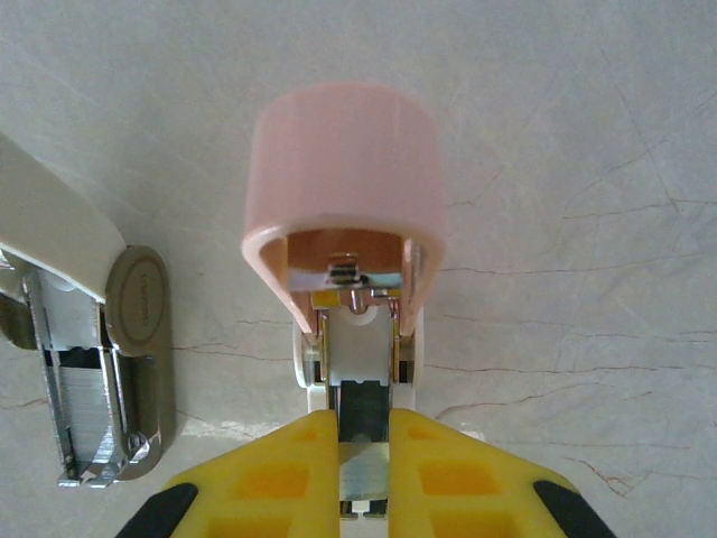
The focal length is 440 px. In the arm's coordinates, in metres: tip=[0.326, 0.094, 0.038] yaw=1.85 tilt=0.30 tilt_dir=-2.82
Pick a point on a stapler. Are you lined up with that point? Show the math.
Stapler: at (345, 157)
Going straight down, the gripper lands at: (360, 422)
Error right in the image ≈ 0.000 m
Error up in the image ≈ 0.053 m
Image right, in the arm's axes = (cos(yaw), sin(yaw)) = (cos(1.85), sin(1.85)) = (-0.276, 0.961)
Image up, in the arm's axes = (-sin(yaw), cos(yaw)) = (-0.961, -0.276)
Move = error right × image right + error up × image up = 0.000 × (-0.276, 0.961) + 0.053 × (-0.961, -0.276) = (-0.051, -0.015) m
Goal = tip + move = (0.326, 0.094) + (-0.051, -0.015) = (0.275, 0.079) m
Length of the move = √((-0.051)² + (-0.015)²) = 0.053 m
Lined up (within 0.02 m)? 0.053 ≥ 0.02, so no
